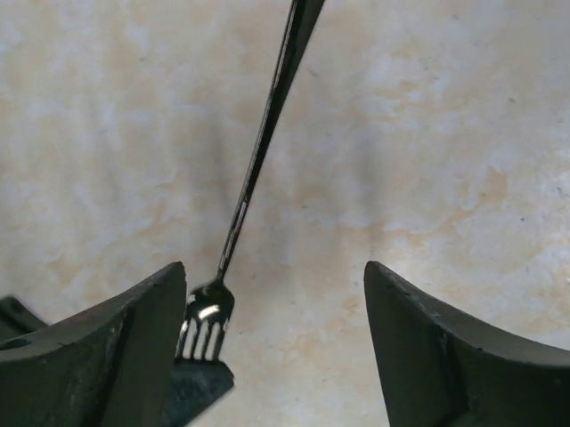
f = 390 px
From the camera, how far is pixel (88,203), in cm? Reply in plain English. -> Pixel (88,203) is at a depth of 32.1 cm.
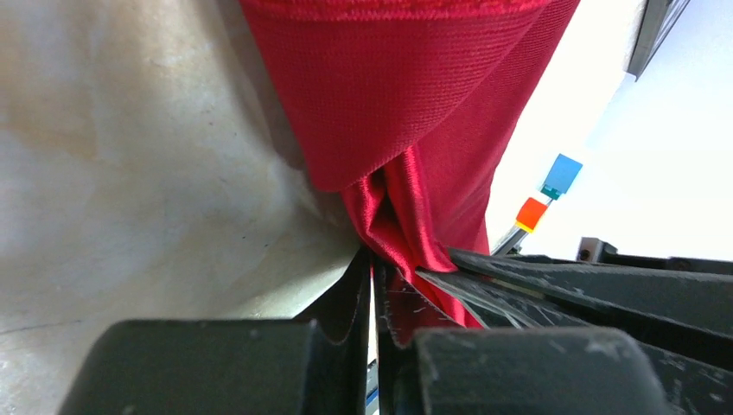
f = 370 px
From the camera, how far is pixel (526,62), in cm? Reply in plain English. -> Pixel (526,62) is at a depth of 10.4 cm.
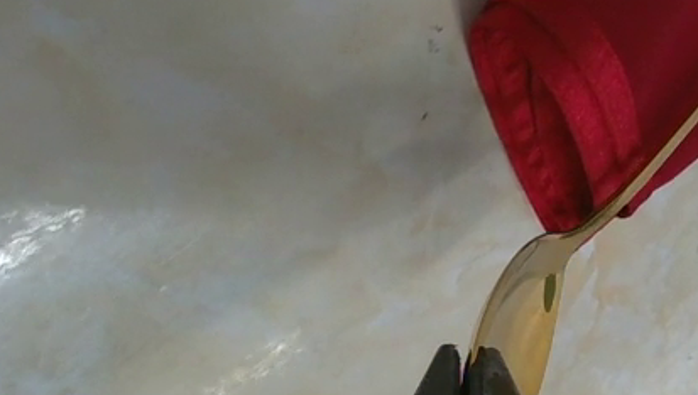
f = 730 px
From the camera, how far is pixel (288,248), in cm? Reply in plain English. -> Pixel (288,248) is at a depth of 16.7 cm.
